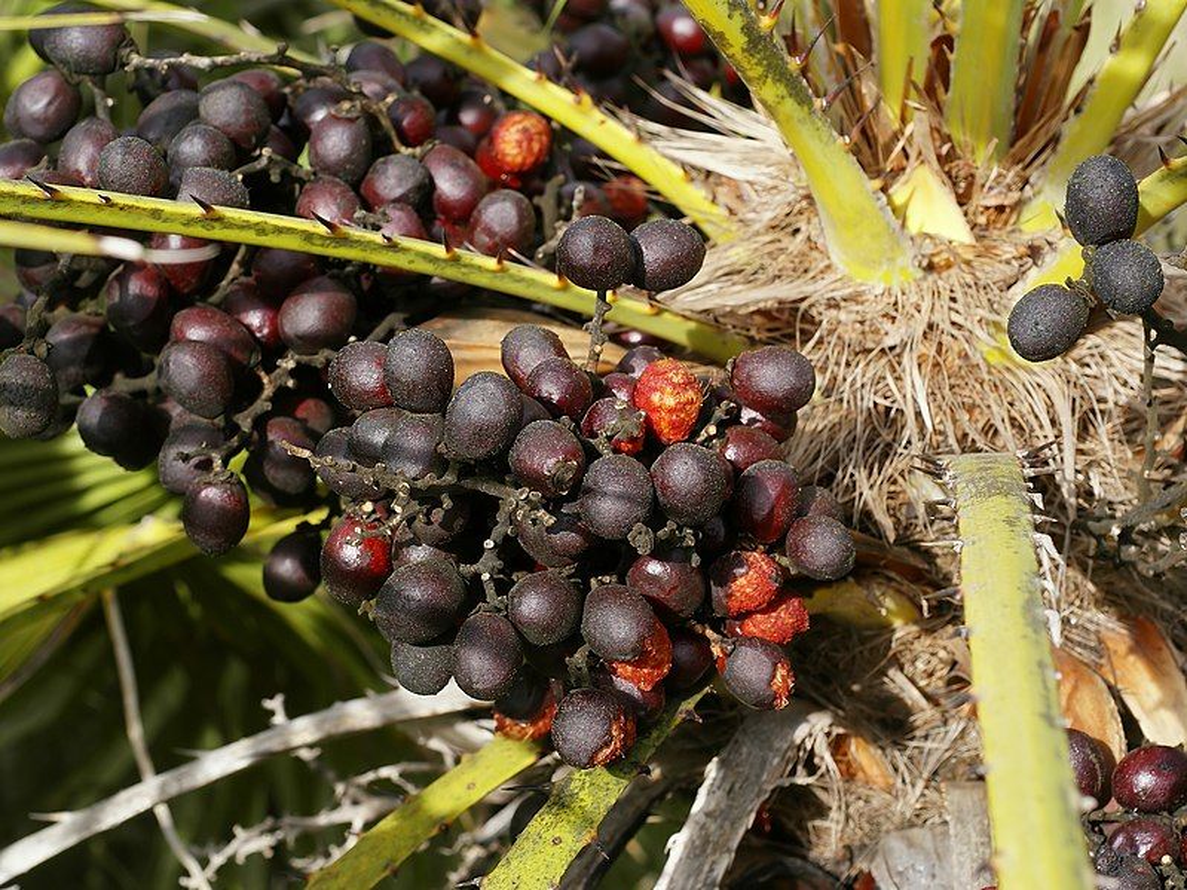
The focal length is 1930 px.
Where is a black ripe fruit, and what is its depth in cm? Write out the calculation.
Location: (1101, 201)
Endpoints: (1098, 244), (1104, 155)
Apparent size = √((1104 - 1098)² + (244 - 155)²) = 89 px
True size ≈ 1.6 cm
Distance from the camera = focal length × true size / apparent size = 1930 × 1.6 / 89 = 34.7 cm
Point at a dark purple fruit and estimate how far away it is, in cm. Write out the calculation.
Location: (419, 602)
Endpoints: (379, 629), (459, 575)
Apparent size = √((459 - 379)² + (629 - 575)²) = 97 px
True size ≈ 1.7 cm
Distance from the camera = focal length × true size / apparent size = 1930 × 1.7 / 97 = 33.8 cm
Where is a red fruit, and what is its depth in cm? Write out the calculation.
Location: (669, 400)
Endpoints: (661, 358), (676, 440)
Apparent size = √((676 - 661)² + (440 - 358)²) = 83 px
True size ≈ 1.5 cm
Distance from the camera = focal length × true size / apparent size = 1930 × 1.5 / 83 = 34.9 cm
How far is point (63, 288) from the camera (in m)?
0.399
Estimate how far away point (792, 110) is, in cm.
37.0
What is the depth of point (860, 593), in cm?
39.6
